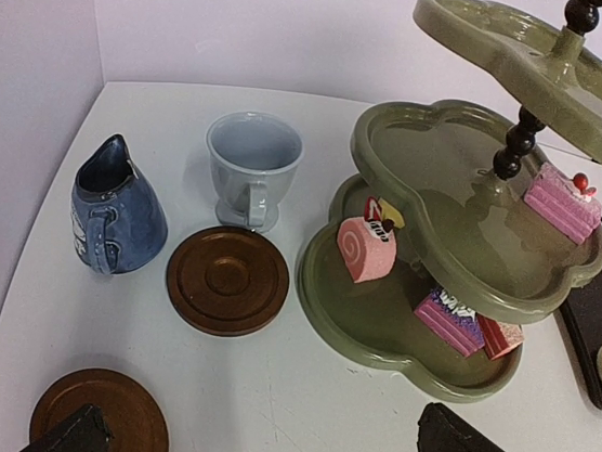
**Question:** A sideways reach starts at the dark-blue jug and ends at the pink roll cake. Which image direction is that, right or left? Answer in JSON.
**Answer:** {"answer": "right"}

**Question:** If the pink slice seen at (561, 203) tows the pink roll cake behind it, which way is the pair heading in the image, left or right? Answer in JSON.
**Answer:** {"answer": "right"}

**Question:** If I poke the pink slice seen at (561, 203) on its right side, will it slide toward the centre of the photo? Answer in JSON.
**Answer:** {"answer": "yes"}

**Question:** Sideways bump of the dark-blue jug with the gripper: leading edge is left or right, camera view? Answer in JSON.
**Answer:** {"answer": "left"}

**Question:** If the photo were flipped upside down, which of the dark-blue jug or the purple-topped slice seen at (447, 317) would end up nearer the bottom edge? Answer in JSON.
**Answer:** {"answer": "the dark-blue jug"}

